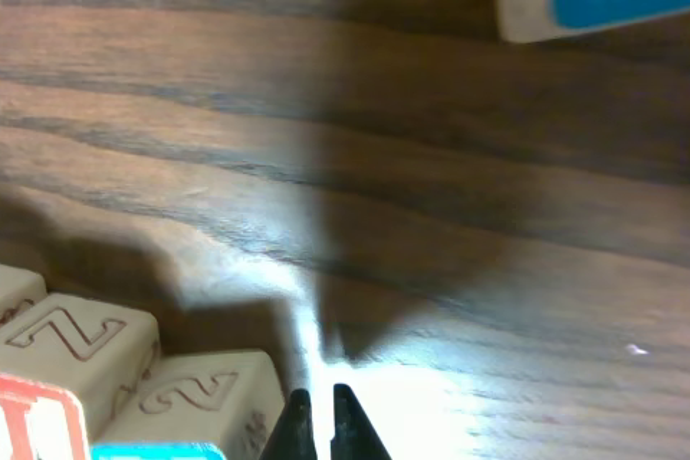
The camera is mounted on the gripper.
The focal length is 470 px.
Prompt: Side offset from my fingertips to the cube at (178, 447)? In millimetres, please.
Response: left by 23 millimeters

